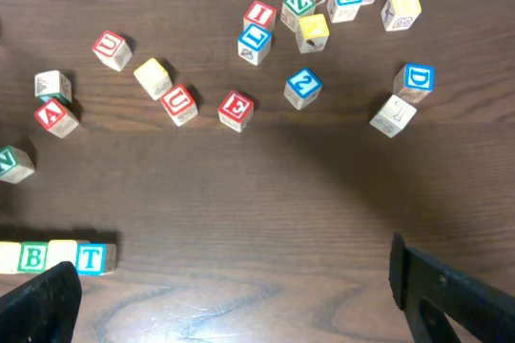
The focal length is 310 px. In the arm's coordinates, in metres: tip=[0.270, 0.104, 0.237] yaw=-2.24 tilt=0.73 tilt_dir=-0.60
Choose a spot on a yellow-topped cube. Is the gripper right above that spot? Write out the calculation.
Yellow-topped cube: pixel (6, 249)
Going straight down, the gripper lands at: (243, 270)
Error right in the picture ≈ -0.244 m
Error up in the picture ≈ 0.018 m
Picture right, in the arm's axes = (cos(yaw), sin(yaw)) = (cos(-2.24), sin(-2.24)) = (-0.620, -0.784)
Picture up, in the arm's axes = (-sin(yaw), cos(yaw)) = (0.784, -0.620)
Move = error right · picture right + error up · picture up = -0.244 · (-0.620, -0.784) + 0.018 · (0.784, -0.620) = (0.165, 0.180) m
Goal = tip + move = (0.270, 0.104) + (0.165, 0.180) = (0.435, 0.284) m
Length of the move = √(0.165² + 0.180²) = 0.244 m
Lined up (within 0.02 m)? 0.244 ≥ 0.02, so no
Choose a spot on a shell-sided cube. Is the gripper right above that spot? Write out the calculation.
Shell-sided cube: pixel (152, 76)
Going straight down, the gripper lands at: (243, 270)
Error right in the picture ≈ -0.103 m
Error up in the picture ≈ 0.213 m
Picture right, in the arm's axes = (cos(yaw), sin(yaw)) = (cos(-2.24), sin(-2.24)) = (-0.620, -0.784)
Picture up, in the arm's axes = (-sin(yaw), cos(yaw)) = (0.784, -0.620)
Move = error right · picture right + error up · picture up = -0.103 · (-0.620, -0.784) + 0.213 · (0.784, -0.620) = (0.231, -0.051) m
Goal = tip + move = (0.270, 0.104) + (0.231, -0.051) = (0.501, 0.053) m
Length of the move = √(0.231² + (-0.051)²) = 0.237 m
Lined up (within 0.02 m)? 0.237 ≥ 0.02, so no
